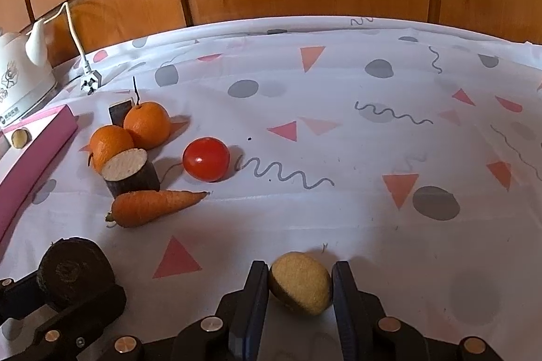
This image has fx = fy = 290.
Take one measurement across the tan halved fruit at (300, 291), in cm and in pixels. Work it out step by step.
Real size ~ 2.6 cm
Edges: (300, 252), (300, 314)
Apparent size = 314 - 252 = 62 px
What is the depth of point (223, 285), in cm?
12.9
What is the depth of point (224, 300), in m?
0.092
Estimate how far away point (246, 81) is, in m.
0.275
